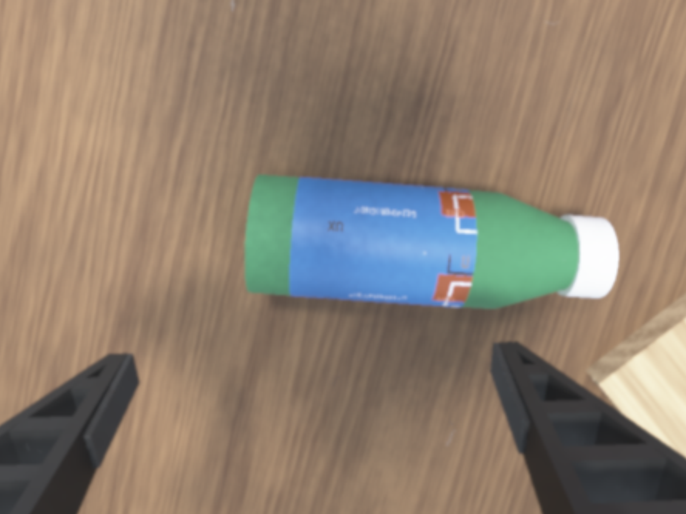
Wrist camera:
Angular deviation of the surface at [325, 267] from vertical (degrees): 75
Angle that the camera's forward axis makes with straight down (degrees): 15
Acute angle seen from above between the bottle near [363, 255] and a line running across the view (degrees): 4
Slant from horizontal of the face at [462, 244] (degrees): 16
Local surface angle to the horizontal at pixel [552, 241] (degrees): 34
